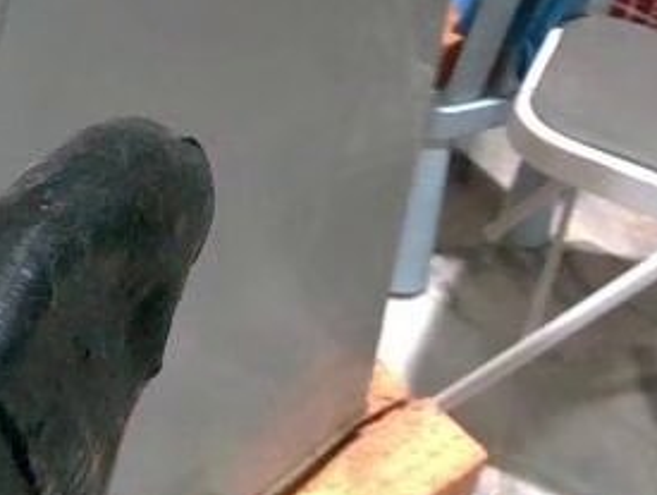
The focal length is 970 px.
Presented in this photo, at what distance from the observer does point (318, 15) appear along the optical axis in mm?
517

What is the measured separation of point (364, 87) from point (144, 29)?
0.645 ft

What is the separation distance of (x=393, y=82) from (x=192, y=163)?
1.747 feet

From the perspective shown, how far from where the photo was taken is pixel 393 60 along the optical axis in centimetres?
60.4

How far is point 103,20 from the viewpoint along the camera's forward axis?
40.3 centimetres

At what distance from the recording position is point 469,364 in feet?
4.032

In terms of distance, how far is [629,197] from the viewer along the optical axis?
0.904m

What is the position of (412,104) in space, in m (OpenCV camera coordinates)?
(0.058, -0.099, 0.652)

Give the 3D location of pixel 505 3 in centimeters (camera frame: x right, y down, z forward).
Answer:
(20.9, -28.7, 109.4)

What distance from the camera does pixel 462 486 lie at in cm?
88.2

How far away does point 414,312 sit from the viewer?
4.251 feet

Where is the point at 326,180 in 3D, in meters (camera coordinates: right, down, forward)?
(0.000, -0.043, 0.615)

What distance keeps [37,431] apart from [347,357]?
2.365 ft

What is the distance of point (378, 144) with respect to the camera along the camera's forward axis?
64.8 cm

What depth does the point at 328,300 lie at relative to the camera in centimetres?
71.4

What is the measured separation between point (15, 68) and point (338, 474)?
553 mm
